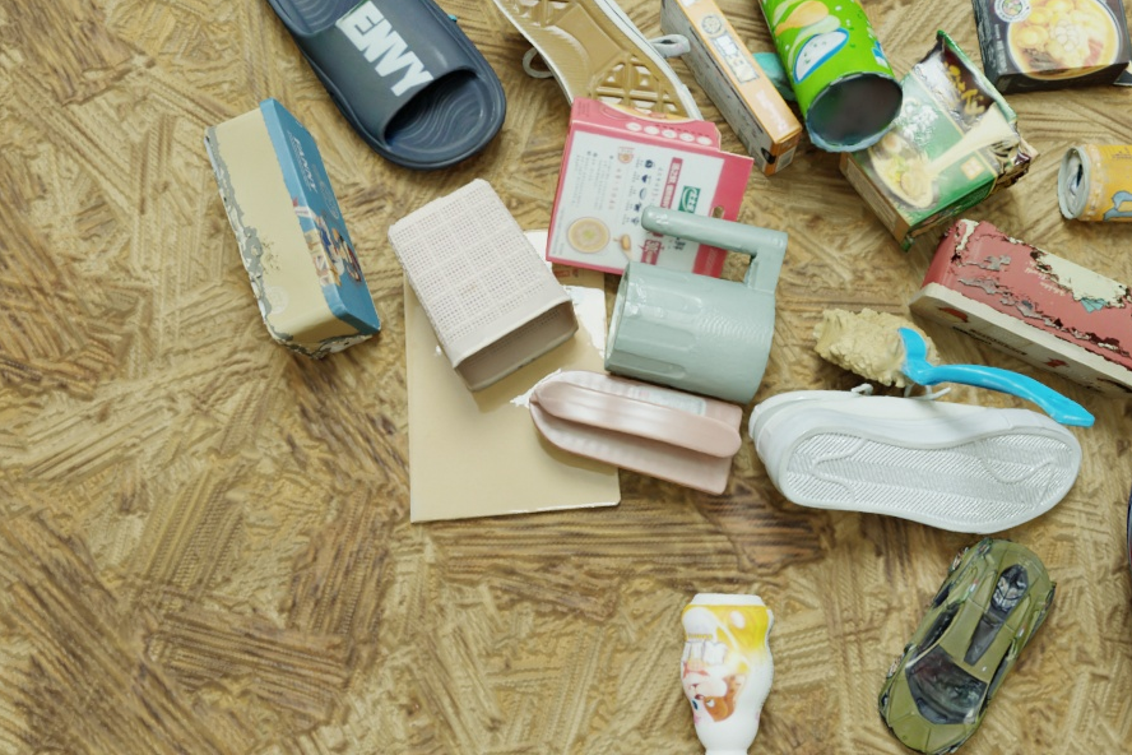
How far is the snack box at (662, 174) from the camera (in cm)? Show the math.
Edge pixels: (559, 178), (740, 212)
Actual size across the view ≈ 12.9 cm
Size in pixels = √((740 − 559)² + (212 − 178)²) = 184 px
Focal length ≈ 1170 px
Distance from the camera = focal length × actual size ÷ size in pixels = 1170 × 12.9 ÷ 184 = 82.0 cm
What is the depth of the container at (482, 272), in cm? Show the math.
Edge pixels: (434, 200), (529, 363)
Actual size across the view ≈ 13.0 cm
Size in pixels = √((529 − 434)² + (363 − 200)²) = 189 px
Distance from the camera = focal length × actual size ÷ size in pixels = 1170 × 13.0 ÷ 189 = 80.5 cm
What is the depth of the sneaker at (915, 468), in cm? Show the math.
Edge pixels: (747, 430), (1076, 479)
Actual size across the view ≈ 23.2 cm
Size in pixels = √((1076 − 747)² + (479 − 430)²) = 333 px
Distance from the camera = focal length × actual size ÷ size in pixels = 1170 × 23.2 ÷ 333 = 81.5 cm
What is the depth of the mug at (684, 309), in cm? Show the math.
Edge pixels: (715, 218), (679, 390)
Actual size across the view ≈ 12.1 cm
Size in pixels = √((715 − 679)² + (390 − 218)²) = 176 px
Distance from the camera = focal length × actual size ÷ size in pixels = 1170 × 12.1 ÷ 176 = 80.4 cm
